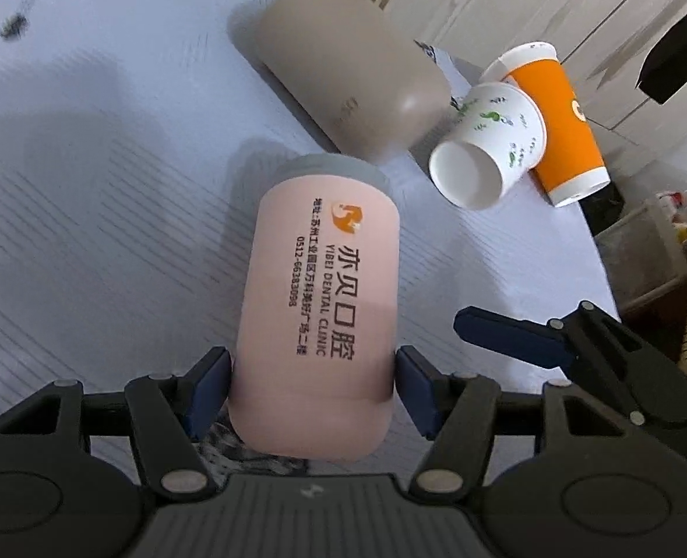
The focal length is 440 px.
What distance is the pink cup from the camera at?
13.7 cm.
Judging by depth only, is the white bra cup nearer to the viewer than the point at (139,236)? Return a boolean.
Can't see any white bra cup.
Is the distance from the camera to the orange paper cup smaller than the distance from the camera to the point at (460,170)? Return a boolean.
False
